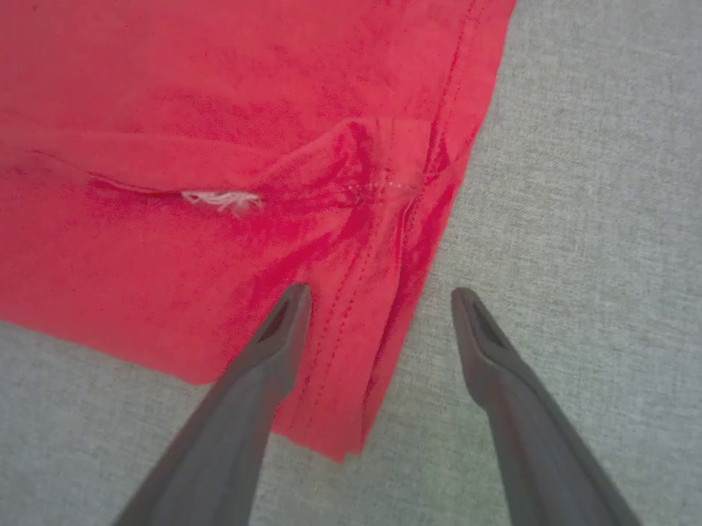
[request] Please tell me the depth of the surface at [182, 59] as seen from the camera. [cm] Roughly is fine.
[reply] about 15 cm
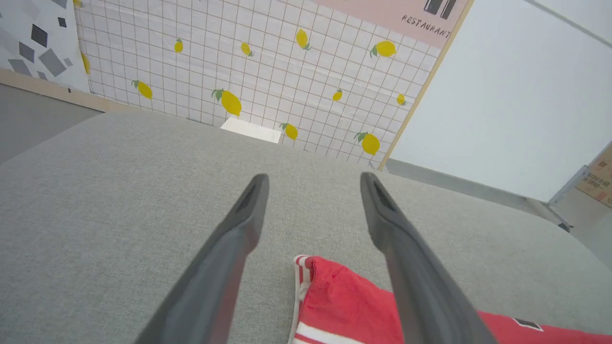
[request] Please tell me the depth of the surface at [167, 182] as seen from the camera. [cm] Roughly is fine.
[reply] about 29 cm
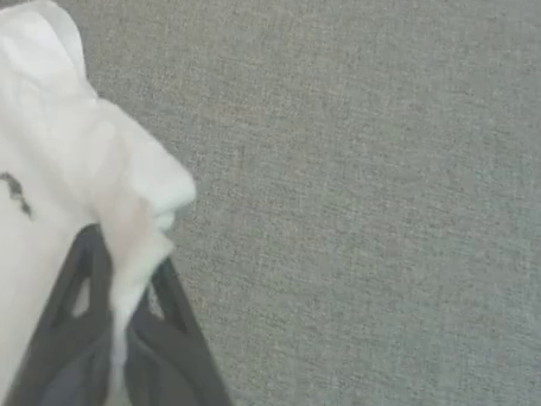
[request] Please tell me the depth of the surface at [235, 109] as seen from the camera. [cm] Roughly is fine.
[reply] about 23 cm
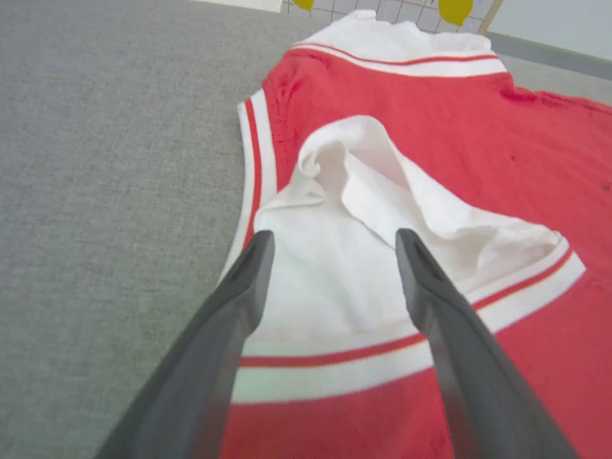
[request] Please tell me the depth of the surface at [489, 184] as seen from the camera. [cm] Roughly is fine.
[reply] about 17 cm
